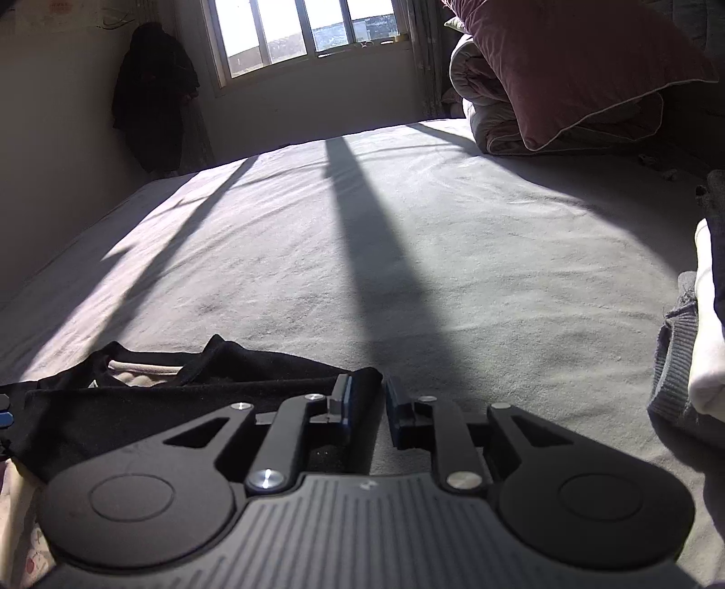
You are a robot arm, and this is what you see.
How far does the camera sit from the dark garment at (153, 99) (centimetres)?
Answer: Close to 159.7 centimetres.
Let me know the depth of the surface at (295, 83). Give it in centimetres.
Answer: I'd estimate 193.9 centimetres.
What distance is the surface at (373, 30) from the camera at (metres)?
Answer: Close to 1.782 metres.
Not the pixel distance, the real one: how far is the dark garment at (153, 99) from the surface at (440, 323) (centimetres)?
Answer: ~240.5 centimetres
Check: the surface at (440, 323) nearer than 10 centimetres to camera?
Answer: no
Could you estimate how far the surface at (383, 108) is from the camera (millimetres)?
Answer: About 1994 millimetres from the camera.
